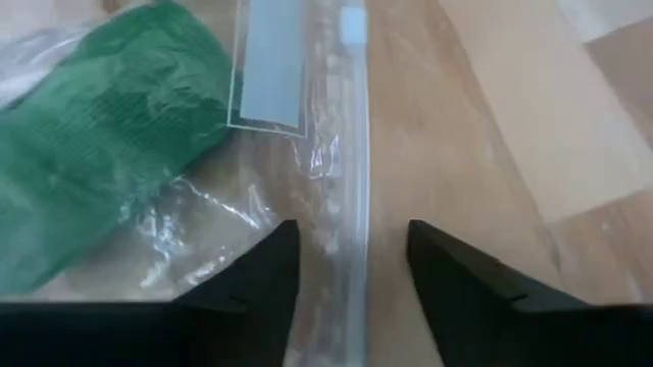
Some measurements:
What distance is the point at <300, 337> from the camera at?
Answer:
Roughly 112 mm
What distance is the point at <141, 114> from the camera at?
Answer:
Roughly 104 mm
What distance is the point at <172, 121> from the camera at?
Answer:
Roughly 107 mm
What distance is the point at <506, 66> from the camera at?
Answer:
Roughly 119 mm
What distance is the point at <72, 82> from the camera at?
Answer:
Roughly 105 mm
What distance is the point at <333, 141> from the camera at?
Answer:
Roughly 124 mm
